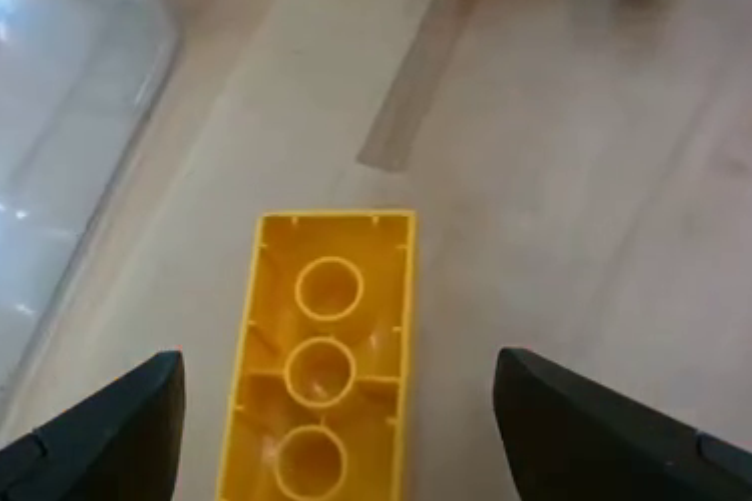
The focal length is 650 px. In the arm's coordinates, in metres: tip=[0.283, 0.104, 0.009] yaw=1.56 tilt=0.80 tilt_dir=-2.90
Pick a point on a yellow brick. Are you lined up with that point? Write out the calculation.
Yellow brick: at (315, 405)
Where the gripper would land if it went straight down: (350, 383)
Offset right in the picture ≈ -0.006 m
Offset up in the picture ≈ -0.004 m
Picture right, in the arm's axes = (cos(yaw), sin(yaw)) = (cos(1.56), sin(1.56)) = (0.011, 1.000)
Picture up, in the arm's axes = (-sin(yaw), cos(yaw)) = (-1.000, 0.011)
Move = offset right · picture right + offset up · picture up = -0.006 · (0.011, 1.000) + (-0.004) · (-1.000, 0.011) = (0.004, -0.006) m
New position = tip + move = (0.283, 0.104) + (0.004, -0.006) = (0.287, 0.098) m
Length of the move = √(0.004² + (-0.006)²) = 0.007 m
Lined up (within 0.02 m)? 0.007 < 0.02, so yes
